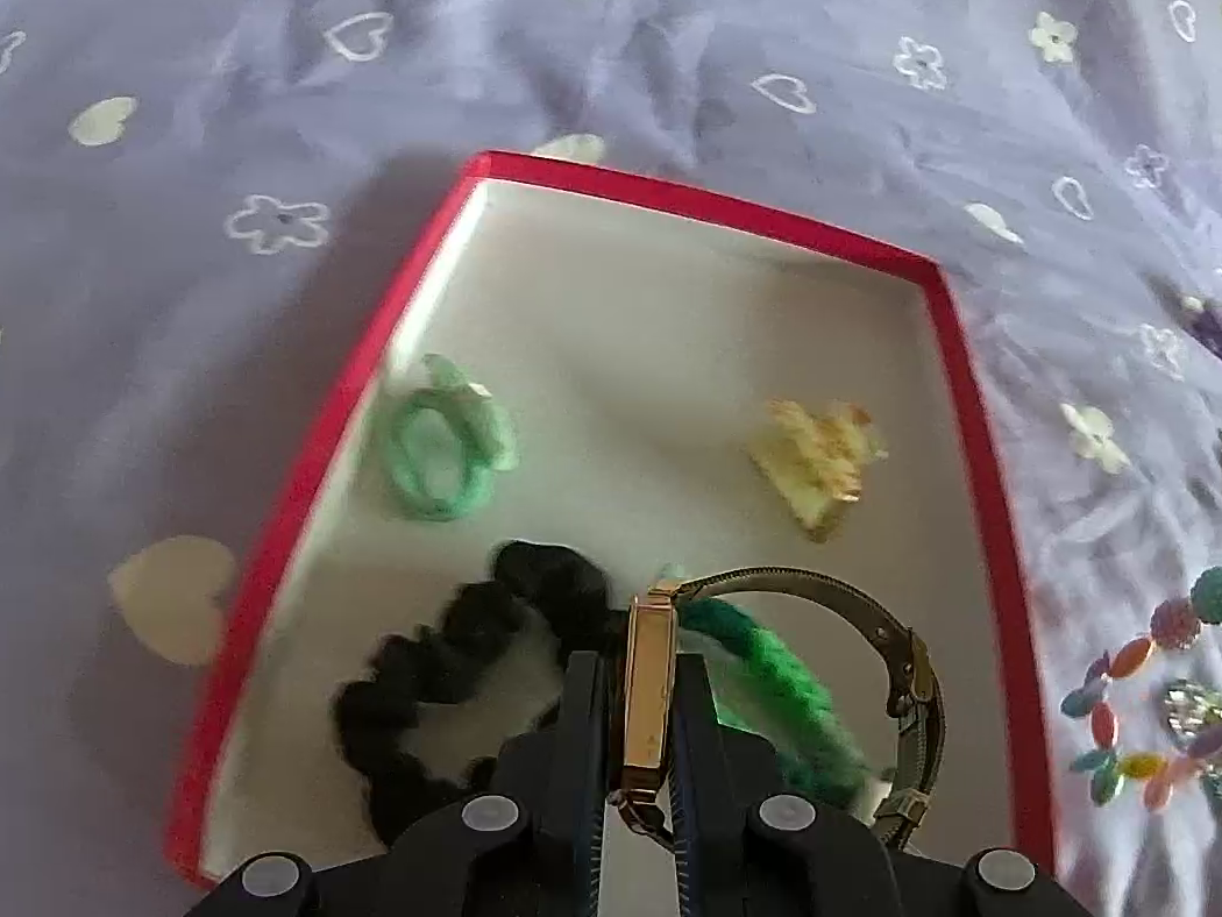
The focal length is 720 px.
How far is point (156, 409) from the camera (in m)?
0.191
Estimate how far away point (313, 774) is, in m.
0.154
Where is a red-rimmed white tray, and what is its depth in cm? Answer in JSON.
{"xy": [987, 474], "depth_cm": 23.0}
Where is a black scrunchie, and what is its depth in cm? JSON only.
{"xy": [434, 660], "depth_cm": 16.3}
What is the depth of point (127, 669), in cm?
15.0
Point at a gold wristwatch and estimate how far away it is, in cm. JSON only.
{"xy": [652, 695], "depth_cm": 11.0}
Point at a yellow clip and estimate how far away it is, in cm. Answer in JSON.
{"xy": [818, 456], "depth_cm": 21.8}
